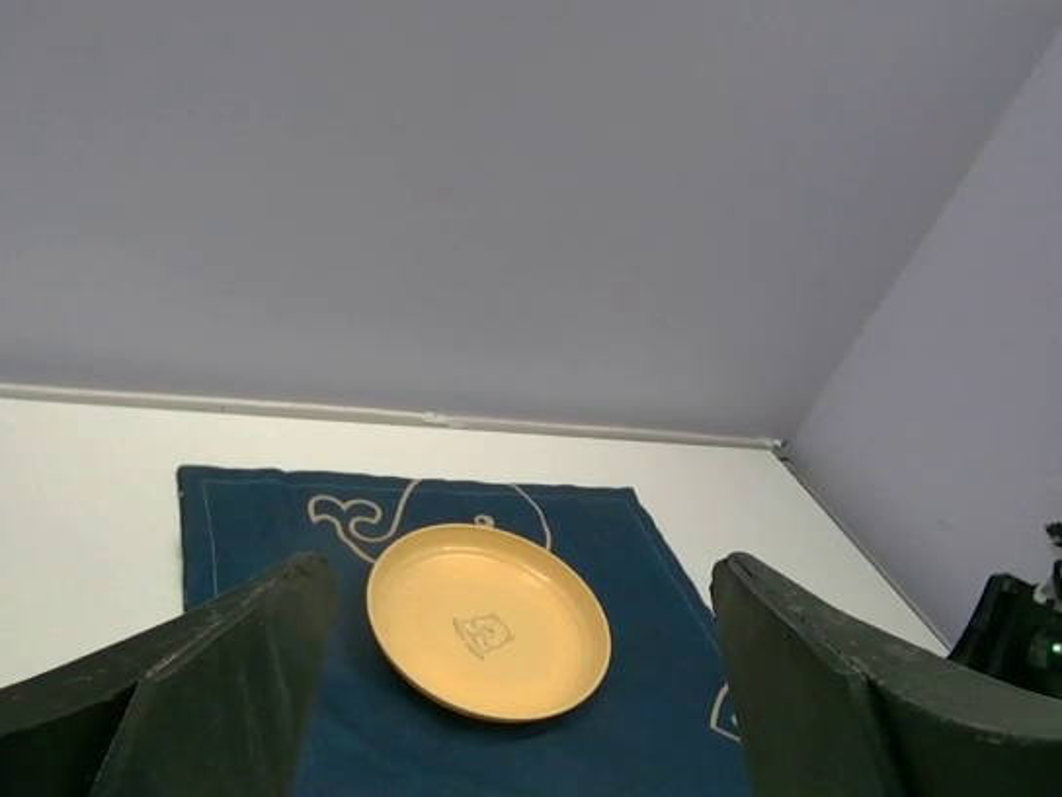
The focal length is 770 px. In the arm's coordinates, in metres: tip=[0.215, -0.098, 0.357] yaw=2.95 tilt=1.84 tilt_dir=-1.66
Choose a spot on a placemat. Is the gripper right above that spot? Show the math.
Placemat: at (410, 790)
Going straight down, the gripper lands: below the picture
Error right in the picture ≈ 0.037 m
Error up in the picture ≈ 0.174 m
Picture right, in the arm's axes = (cos(yaw), sin(yaw)) = (cos(2.95), sin(2.95)) = (-0.982, 0.190)
Picture up, in the arm's axes = (-sin(yaw), cos(yaw)) = (-0.190, -0.982)
Move = error right · picture right + error up · picture up = 0.037 · (-0.982, 0.190) + 0.174 · (-0.190, -0.982) = (-0.069, -0.164) m
Target = tip + move = (0.215, -0.098) + (-0.069, -0.164) = (0.146, -0.262) m
Distance to move = √((-0.069)² + (-0.164)²) = 0.178 m
Lined up (within 0.02 m)? 0.178 ≥ 0.02, so no
